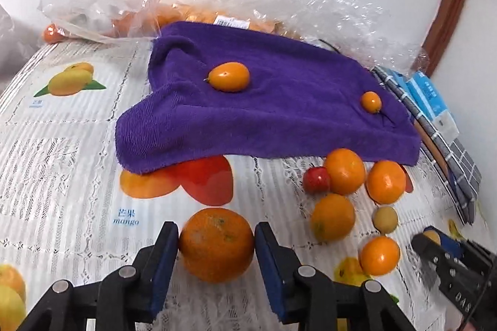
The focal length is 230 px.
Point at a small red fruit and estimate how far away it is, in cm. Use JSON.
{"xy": [316, 180], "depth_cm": 16.6}
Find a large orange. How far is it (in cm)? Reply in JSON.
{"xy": [216, 249], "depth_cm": 10.1}
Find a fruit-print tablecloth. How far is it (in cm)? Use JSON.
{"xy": [43, 172], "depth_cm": 14.4}
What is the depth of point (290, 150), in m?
0.184
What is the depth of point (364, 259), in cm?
13.7
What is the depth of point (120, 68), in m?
0.239
